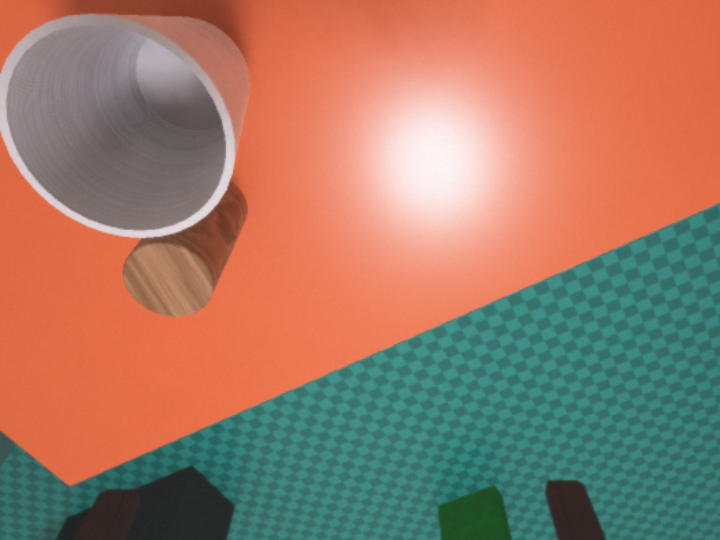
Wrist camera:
Figure out whether the spot at (x=432, y=124) or the cylinder at (x=185, y=260) is nearer the camera. Return JSON. Answer: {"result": "cylinder at (x=185, y=260)"}
please estimate depth for the cup at (x=125, y=119)
Measure in metres. Return JSON. Answer: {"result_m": 0.254}
Would the spot at (x=56, y=162) be farther from the viewpoint than the spot at (x=308, y=406)? Return JSON. Answer: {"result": false}
Would you say the spot at (x=647, y=318) sits under 2 m away from the camera? Return JSON. Answer: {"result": true}
Quick one: depth of the spot at (x=448, y=350)? Measure in metres. Return JSON. Answer: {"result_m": 1.556}
